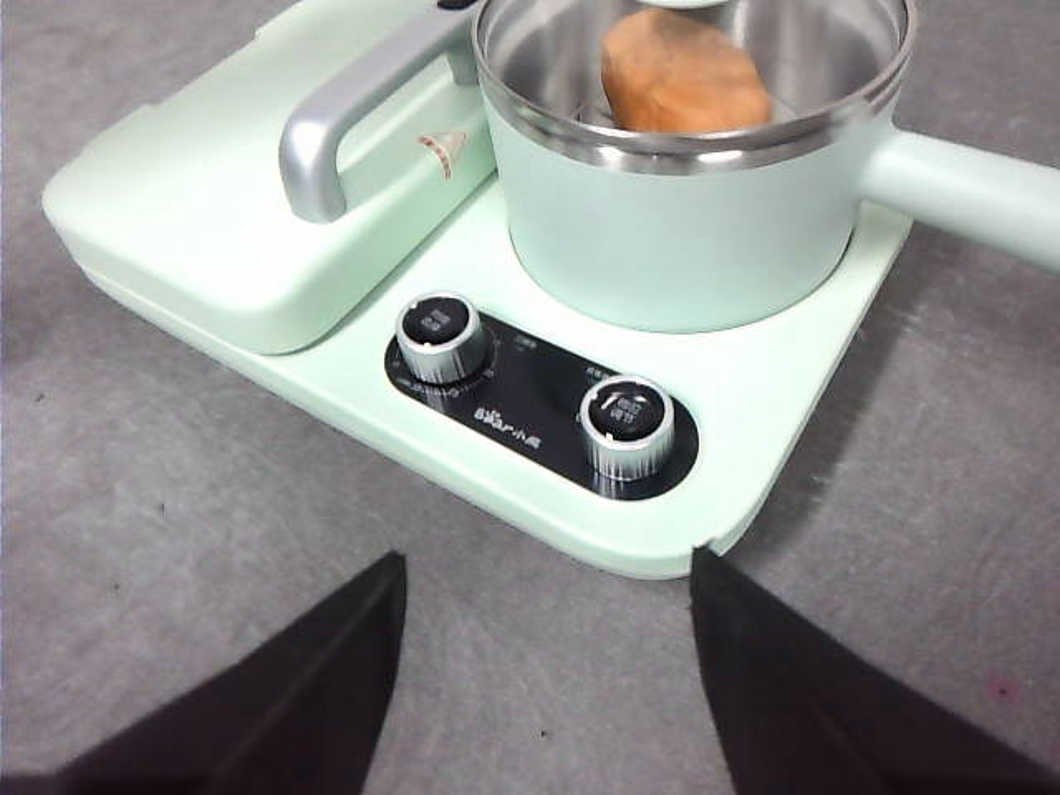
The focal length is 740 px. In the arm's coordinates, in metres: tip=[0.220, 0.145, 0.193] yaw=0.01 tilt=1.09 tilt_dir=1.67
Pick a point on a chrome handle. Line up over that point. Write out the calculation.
Chrome handle: at (315, 131)
Going straight down, the gripper lands: below the image
Gap right in the image ~ -0.098 m
Gap up in the image ~ 0.212 m
Image right, in the arm's axes = (cos(yaw), sin(yaw)) = (cos(0.01), sin(0.01)) = (1.000, 0.010)
Image up, in the arm's axes = (-sin(yaw), cos(yaw)) = (-0.010, 1.000)
Move = gap right * image right + gap up * image up = -0.098 * (1.000, 0.010) + 0.212 * (-0.010, 1.000) = (-0.100, 0.211) m
New position = tip + move = (0.220, 0.145) + (-0.100, 0.211) = (0.120, 0.356) m
Length of the move = sqrt((-0.100)**2 + 0.211**2) = 0.233 m
Lined up already (within 0.02 m)? 0.233 >= 0.02, so no
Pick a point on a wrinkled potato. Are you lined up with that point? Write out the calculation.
Wrinkled potato: at (674, 75)
Going straight down, the gripper lands: below the image
Gap right in the image ~ 0.041 m
Gap up in the image ~ 0.207 m
Image right, in the arm's axes = (cos(yaw), sin(yaw)) = (cos(0.01), sin(0.01)) = (1.000, 0.010)
Image up, in the arm's axes = (-sin(yaw), cos(yaw)) = (-0.010, 1.000)
Move = gap right * image right + gap up * image up = 0.041 * (1.000, 0.010) + 0.207 * (-0.010, 1.000) = (0.039, 0.207) m
New position = tip + move = (0.220, 0.145) + (0.039, 0.207) = (0.259, 0.352) m
Length of the move = sqrt(0.039**2 + 0.207**2) = 0.211 m
Lined up (within 0.02 m)? 0.211 >= 0.02, so no
